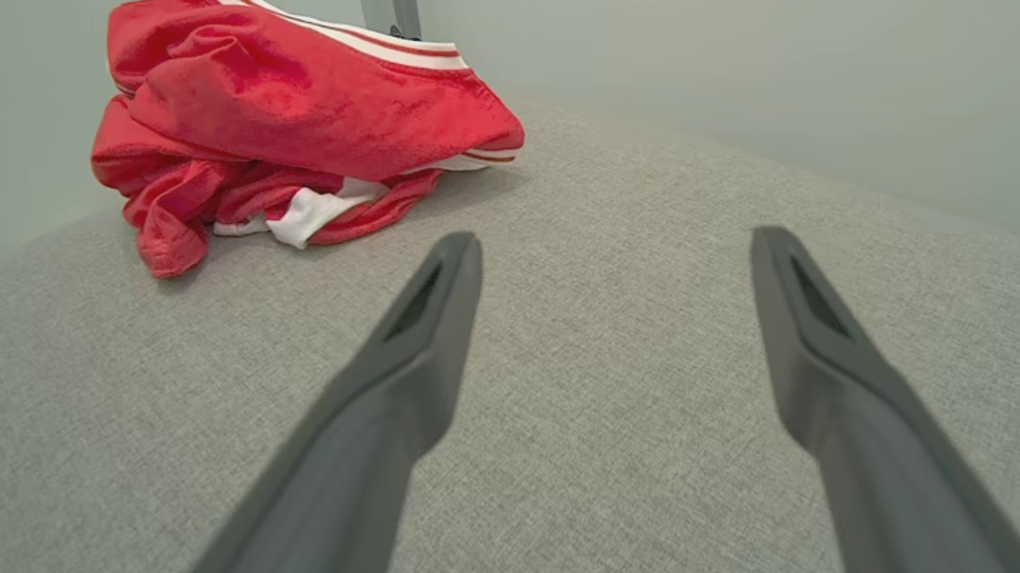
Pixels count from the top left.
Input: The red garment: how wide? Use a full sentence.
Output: To grasp the red garment, the gripper must open about 12 centimeters.
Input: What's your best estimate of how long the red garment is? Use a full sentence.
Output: The real-world length of the red garment comes to approximately 20 centimeters.
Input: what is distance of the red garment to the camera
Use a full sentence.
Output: The red garment sits 33 centimeters from the camera.
